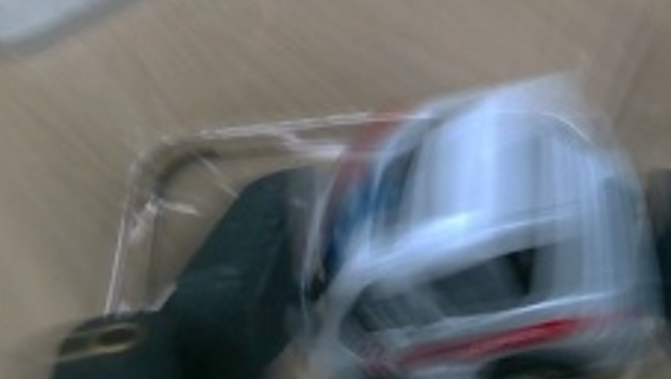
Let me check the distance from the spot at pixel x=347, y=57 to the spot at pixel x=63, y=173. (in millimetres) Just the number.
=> 134
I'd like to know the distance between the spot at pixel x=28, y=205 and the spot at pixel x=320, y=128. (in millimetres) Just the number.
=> 129
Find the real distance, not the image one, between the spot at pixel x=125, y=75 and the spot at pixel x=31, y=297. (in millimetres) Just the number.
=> 106
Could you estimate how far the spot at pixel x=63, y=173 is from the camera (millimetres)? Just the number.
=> 298
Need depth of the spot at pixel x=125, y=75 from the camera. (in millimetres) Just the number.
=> 315
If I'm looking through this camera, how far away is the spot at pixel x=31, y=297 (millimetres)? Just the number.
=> 276
